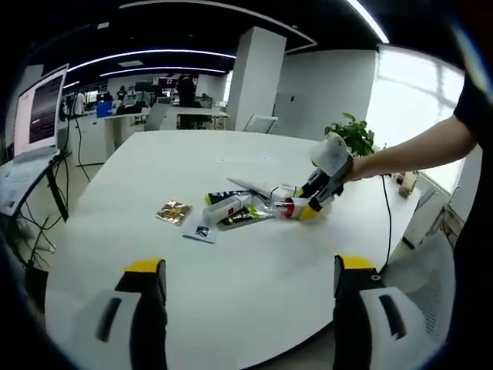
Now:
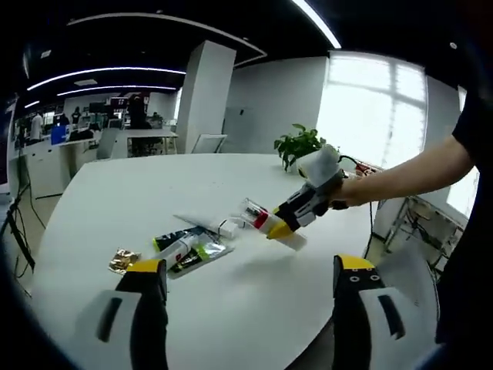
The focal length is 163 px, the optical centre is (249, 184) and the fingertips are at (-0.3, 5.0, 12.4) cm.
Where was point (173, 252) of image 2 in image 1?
[226, 206]
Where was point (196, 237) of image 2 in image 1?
[249, 196]
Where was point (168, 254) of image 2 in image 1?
[221, 207]
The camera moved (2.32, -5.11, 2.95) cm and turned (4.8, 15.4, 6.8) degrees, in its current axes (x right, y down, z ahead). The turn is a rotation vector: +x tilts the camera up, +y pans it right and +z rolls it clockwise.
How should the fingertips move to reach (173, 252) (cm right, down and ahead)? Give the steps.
Same point in image 1: (226, 206)
Lens distortion: too large to triangulate
Depth ≈ 26.8 cm
Right of the camera ≈ -14.6 cm
Down from the camera ≈ 13.1 cm
From the fingertips = (right, down, depth) - fingertips = (-14.6, 13.1, 26.8) - (-0.3, 5.0, 12.4) = (-14.3, 8.1, 14.4) cm
Between the fingers? no
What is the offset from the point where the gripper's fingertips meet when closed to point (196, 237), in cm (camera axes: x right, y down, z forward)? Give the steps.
Same point in image 1: (249, 196)
Lens distortion: too large to triangulate
Depth ≈ 33.6 cm
Right of the camera ≈ -12.0 cm
Down from the camera ≈ 11.8 cm
From the fingertips = (right, down, depth) - fingertips = (-12.0, 11.8, 33.6) - (-0.3, 5.0, 12.4) = (-11.7, 6.8, 21.2) cm
Between the fingers? no
